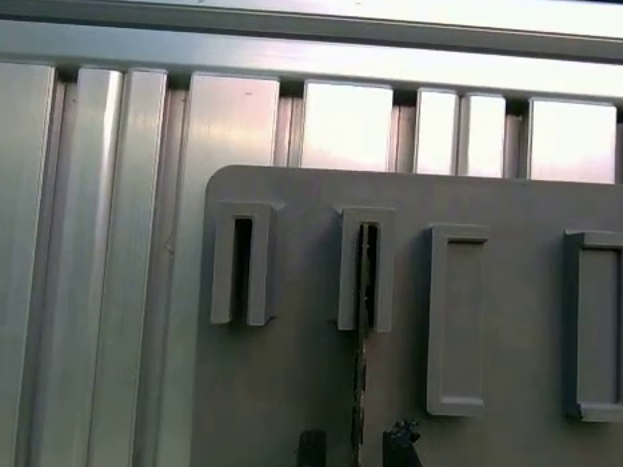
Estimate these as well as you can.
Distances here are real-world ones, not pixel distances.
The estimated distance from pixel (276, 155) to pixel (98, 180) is 6.2 centimetres.
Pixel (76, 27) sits 18.3 centimetres from the camera.
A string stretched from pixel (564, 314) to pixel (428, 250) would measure 5.0 centimetres.
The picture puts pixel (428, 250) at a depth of 16.7 centimetres.
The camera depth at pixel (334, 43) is 18.4 centimetres.
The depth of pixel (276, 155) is 18.4 centimetres.
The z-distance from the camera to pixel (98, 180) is 18.2 centimetres.
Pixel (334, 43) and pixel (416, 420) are 13.0 centimetres apart.
